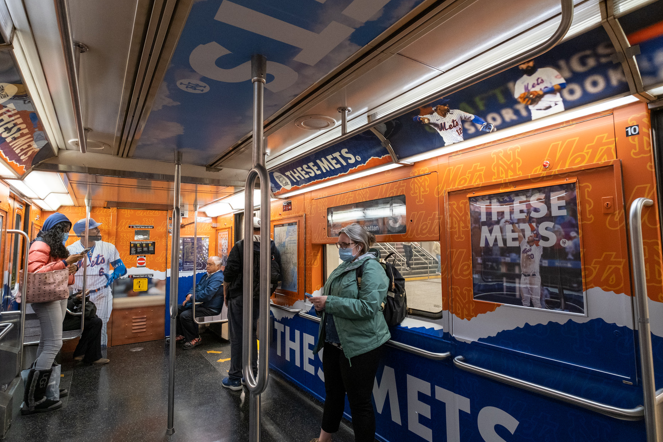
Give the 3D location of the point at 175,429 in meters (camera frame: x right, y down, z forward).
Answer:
(-1.41, 1.89, 3.25)

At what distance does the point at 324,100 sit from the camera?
2.51m

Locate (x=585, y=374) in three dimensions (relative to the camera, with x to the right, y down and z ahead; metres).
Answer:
(1.31, 0.79, 1.78)

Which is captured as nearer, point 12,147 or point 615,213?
point 615,213

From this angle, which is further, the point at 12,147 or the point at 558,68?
the point at 12,147

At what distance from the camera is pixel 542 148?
205cm

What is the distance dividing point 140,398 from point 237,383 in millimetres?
1025

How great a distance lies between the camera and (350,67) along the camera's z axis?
2.01 meters

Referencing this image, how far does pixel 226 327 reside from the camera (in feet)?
20.6

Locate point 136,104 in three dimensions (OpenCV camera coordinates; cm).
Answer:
(-136, -81, 253)

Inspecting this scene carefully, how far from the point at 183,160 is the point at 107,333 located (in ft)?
12.2

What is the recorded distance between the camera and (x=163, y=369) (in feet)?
15.9

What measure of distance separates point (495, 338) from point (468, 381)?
14.7 inches

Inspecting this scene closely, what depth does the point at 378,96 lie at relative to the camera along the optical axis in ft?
8.16

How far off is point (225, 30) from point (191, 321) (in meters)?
5.45

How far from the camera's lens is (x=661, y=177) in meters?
1.64

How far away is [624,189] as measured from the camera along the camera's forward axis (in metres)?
1.72

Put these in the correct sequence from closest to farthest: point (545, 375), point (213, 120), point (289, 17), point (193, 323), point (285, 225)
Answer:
1. point (289, 17)
2. point (545, 375)
3. point (213, 120)
4. point (285, 225)
5. point (193, 323)

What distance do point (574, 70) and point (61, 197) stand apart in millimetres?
6356

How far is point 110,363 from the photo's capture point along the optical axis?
513cm

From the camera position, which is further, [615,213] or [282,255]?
[282,255]

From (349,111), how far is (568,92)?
1465mm

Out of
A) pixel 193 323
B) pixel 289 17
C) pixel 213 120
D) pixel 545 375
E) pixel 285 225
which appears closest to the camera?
pixel 289 17
